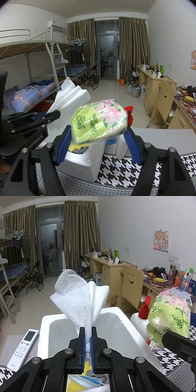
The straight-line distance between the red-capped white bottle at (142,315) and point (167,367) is 22 centimeters.
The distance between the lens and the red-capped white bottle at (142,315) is 23 centimeters.
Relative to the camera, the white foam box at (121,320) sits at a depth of 21 centimeters.
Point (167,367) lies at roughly 23 centimeters from the camera.
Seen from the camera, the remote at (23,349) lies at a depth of 25 centimeters.
